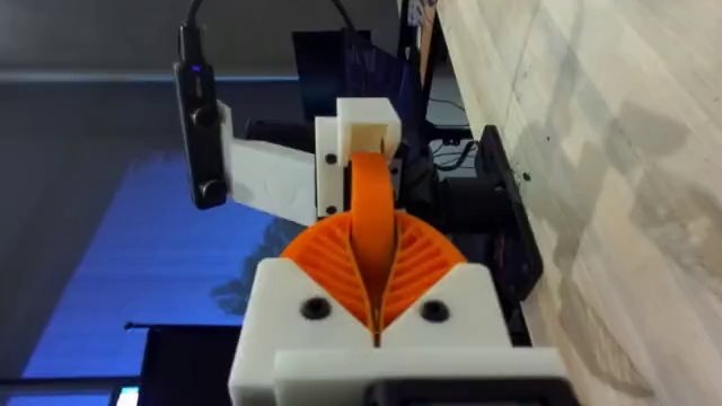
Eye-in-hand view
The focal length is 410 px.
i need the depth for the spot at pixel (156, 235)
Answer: ~242 cm
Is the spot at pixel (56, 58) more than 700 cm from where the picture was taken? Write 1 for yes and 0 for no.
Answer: 0
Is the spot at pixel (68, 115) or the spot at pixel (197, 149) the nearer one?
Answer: the spot at pixel (197, 149)
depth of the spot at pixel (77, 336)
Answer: ~210 cm
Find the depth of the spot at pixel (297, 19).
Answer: ~277 cm
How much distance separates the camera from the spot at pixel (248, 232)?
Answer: ~247 cm
